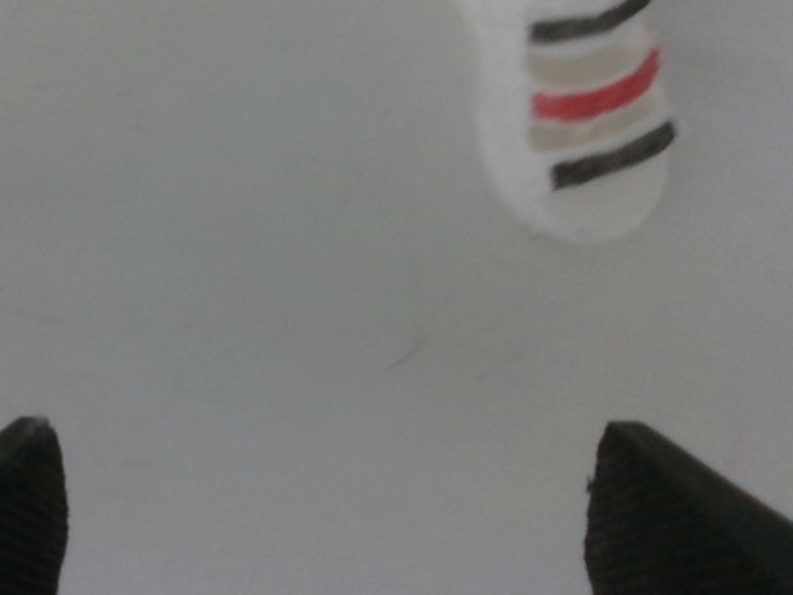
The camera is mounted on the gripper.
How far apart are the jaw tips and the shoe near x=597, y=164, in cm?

18.2 centimetres

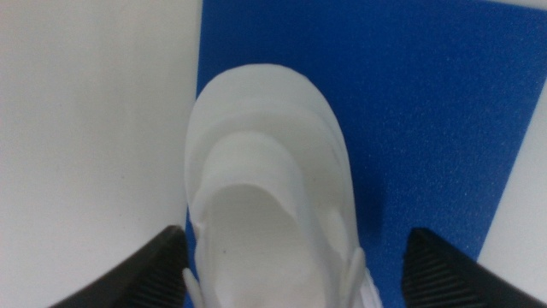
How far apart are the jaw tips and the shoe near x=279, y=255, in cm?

0.7 centimetres

